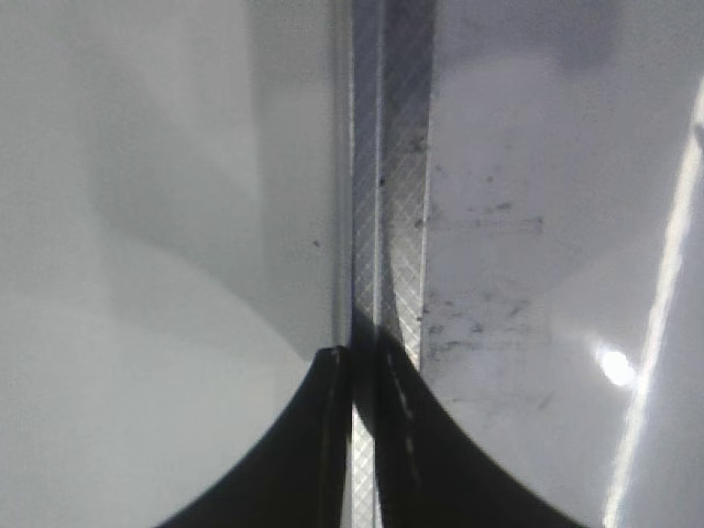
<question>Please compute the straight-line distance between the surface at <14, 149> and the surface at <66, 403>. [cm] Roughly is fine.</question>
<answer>6</answer>
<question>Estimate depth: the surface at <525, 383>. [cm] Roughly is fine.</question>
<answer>13</answer>
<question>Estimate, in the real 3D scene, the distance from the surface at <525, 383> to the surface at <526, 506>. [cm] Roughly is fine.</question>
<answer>7</answer>
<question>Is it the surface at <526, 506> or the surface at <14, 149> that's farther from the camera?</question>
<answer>surface at <14, 149></answer>
